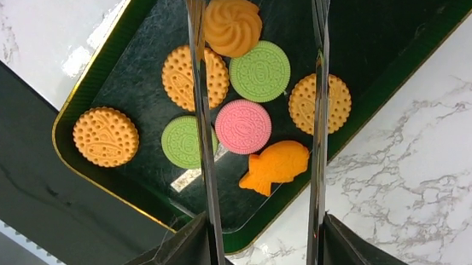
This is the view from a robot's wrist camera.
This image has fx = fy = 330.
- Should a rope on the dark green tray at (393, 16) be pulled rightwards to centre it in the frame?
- No.
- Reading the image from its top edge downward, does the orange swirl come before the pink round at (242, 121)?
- Yes.
